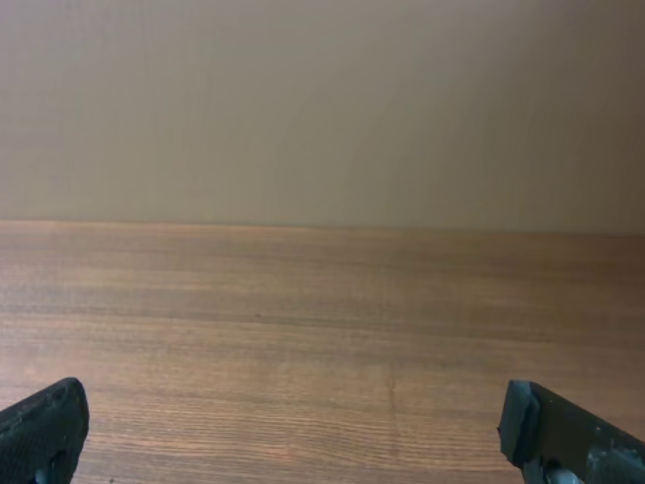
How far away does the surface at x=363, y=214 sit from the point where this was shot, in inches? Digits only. 25
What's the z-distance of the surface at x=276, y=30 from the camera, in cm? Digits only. 52
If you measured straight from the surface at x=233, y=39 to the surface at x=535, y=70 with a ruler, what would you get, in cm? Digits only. 37
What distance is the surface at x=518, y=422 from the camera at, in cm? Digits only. 9
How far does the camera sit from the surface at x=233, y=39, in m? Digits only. 0.53
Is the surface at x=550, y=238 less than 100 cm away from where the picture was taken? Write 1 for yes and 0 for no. 1
